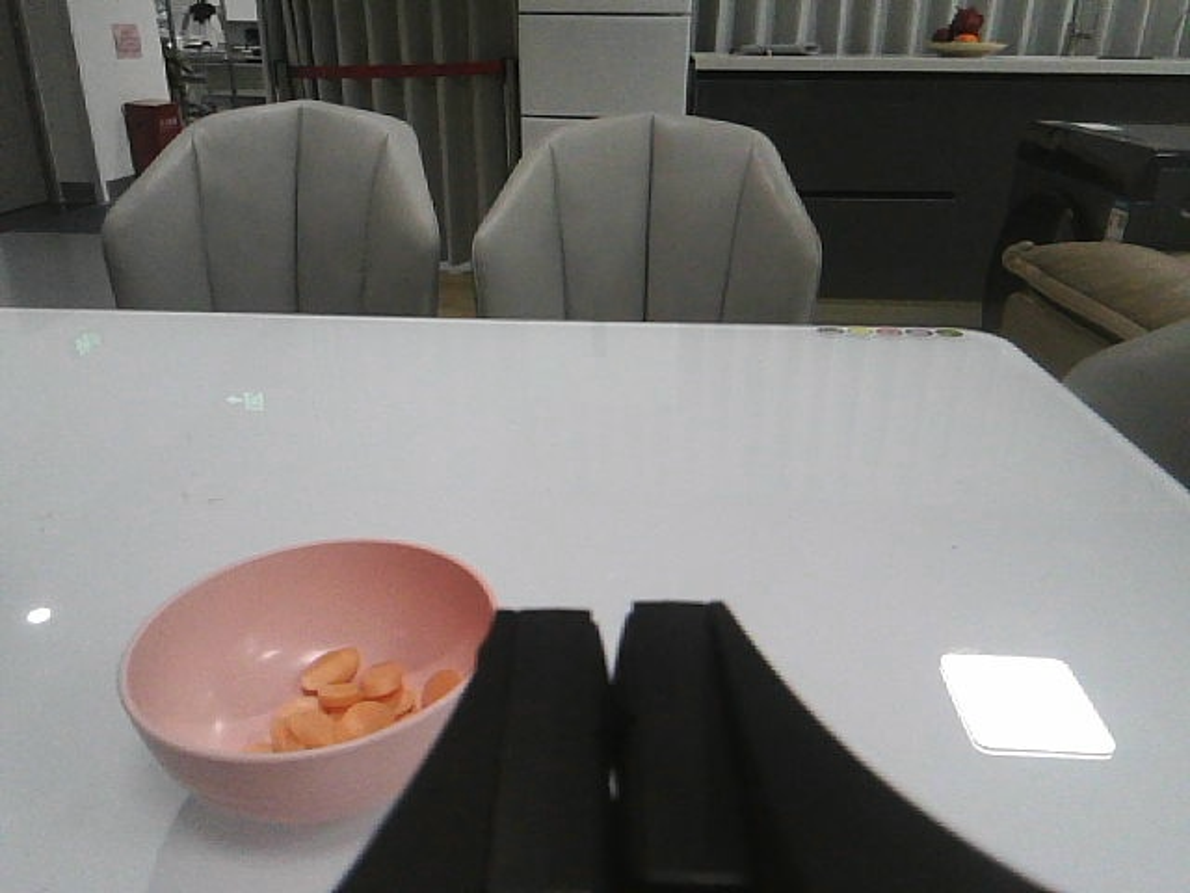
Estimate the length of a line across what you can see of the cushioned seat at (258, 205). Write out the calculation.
Actual size ≈ 41.4 cm
Edges: (116, 203), (432, 209)
Size in pixels = √((432 − 116)² + (209 − 203)²) = 316 px
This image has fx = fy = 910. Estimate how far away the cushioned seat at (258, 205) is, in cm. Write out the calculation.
Distance from the camera = focal length × actual size / size in pixels = 910 × 41.4 / 316 = 119.2 cm
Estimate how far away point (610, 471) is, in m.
0.605
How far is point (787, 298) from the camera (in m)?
1.173
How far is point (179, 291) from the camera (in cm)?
125.2
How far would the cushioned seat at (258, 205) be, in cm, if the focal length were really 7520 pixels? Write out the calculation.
Distance from the camera = focal length × actual size / size in pixels = 7520 × 41.4 / 316 = 985.2 cm
